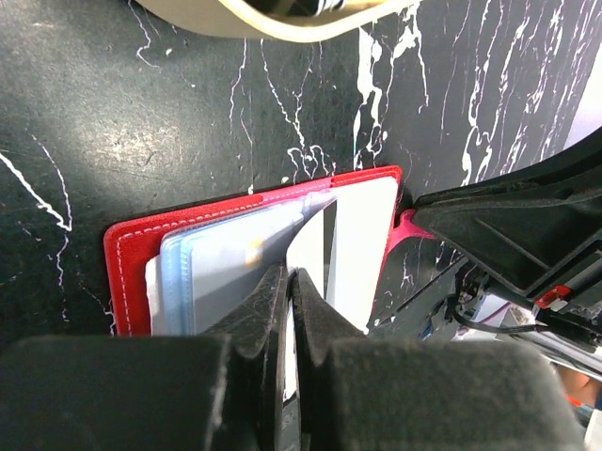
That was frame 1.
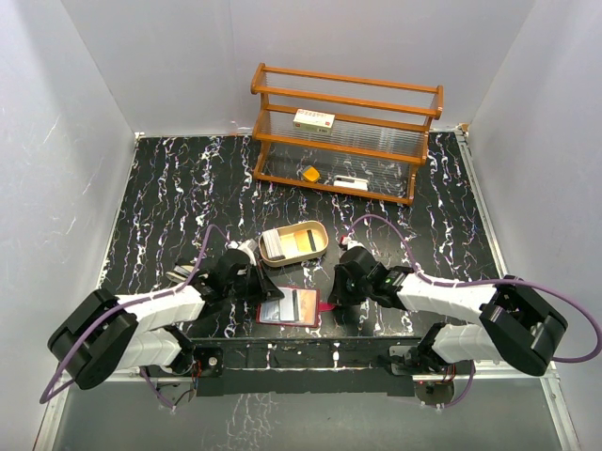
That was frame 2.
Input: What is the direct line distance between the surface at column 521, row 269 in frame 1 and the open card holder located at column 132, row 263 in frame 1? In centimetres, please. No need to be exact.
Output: 21
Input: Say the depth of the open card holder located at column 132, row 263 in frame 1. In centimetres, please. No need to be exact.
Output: 11
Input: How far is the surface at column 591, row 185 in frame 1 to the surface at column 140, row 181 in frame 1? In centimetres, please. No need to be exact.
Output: 20
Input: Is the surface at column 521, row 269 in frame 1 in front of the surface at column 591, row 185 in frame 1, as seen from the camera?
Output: no
